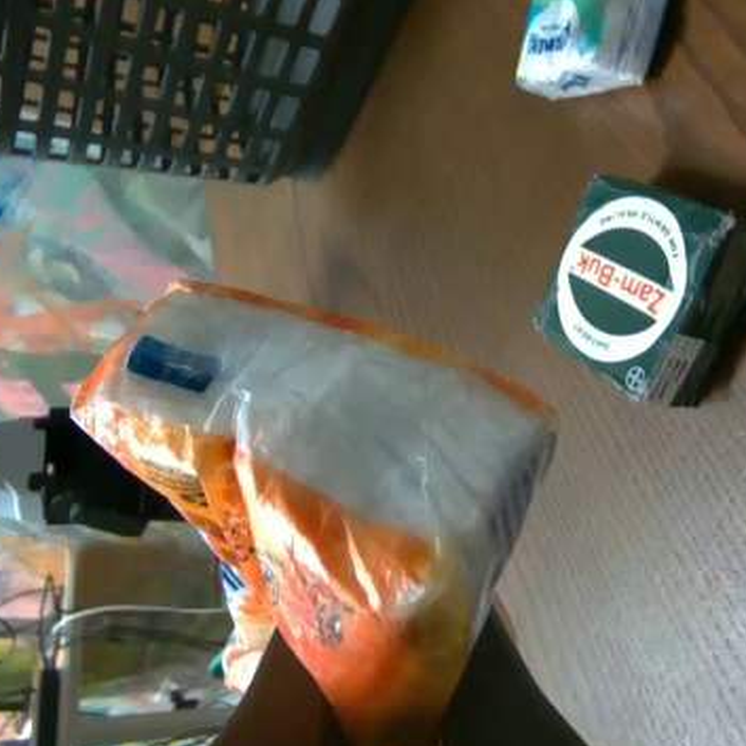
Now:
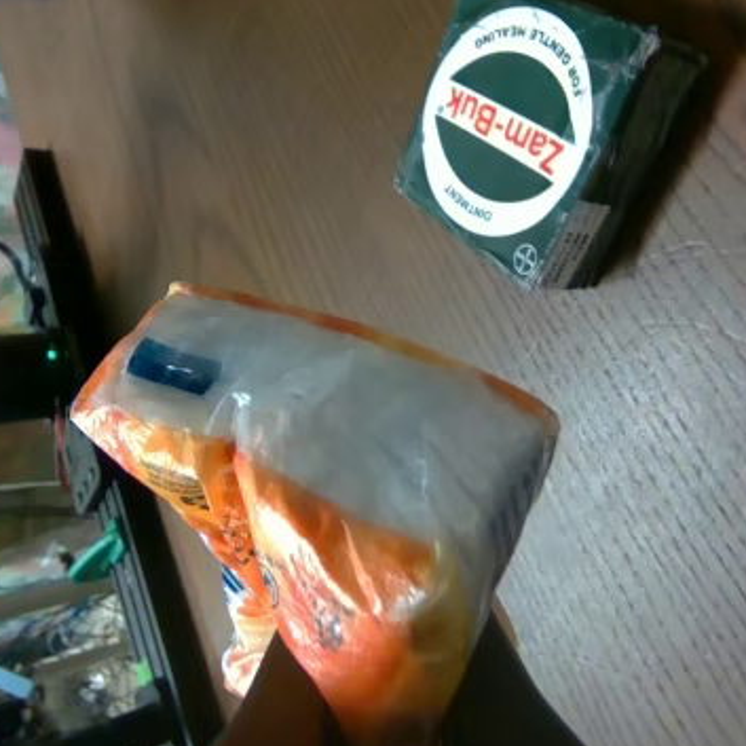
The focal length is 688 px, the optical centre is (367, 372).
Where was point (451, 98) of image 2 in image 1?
[580, 260]
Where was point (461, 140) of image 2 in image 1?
[587, 290]
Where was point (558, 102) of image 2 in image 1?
[661, 262]
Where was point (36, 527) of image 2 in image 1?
[157, 656]
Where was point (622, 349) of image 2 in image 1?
[719, 457]
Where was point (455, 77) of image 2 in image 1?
[584, 245]
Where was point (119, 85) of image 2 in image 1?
[309, 251]
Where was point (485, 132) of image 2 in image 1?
[605, 284]
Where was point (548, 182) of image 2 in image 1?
[653, 320]
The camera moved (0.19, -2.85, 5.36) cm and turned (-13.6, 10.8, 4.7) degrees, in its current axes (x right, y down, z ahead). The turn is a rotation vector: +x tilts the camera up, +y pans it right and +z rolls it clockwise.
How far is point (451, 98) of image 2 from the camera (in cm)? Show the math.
In image 1: (580, 260)
Lens distortion: small
With the camera's turn undone = (580, 260) rotated by (13.6, -10.8, -4.7) degrees = (437, 77)
Shift in y = 77 − 98 = -21 px
Pixels from centre = 77 − 372 = -295 px
Depth = (focal length × move down − pixels from centre × move ahead) / shift = (688 × (-2.85) − (-295) × 5.36) / (-21) = (-1960.8 − (-1581.2)) / (-21) = -379.6 / (-21) = 18.1 cm
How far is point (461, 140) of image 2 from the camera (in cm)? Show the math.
In image 1: (587, 290)
Lens distortion: small
With the camera's turn undone = (587, 290) rotated by (13.6, -10.8, -4.7) degrees = (445, 110)
Shift in y = 110 − 140 = -30 px
Pixels from centre = 110 − 372 = -262 px
Depth = (focal length × move down − pixels from centre × move ahead) / shift = (688 × (-2.85) − (-262) × 5.36) / (-30) = (-1960.8 − (-1404.32)) / (-30) = -556.48 / (-30) = 18.5 cm
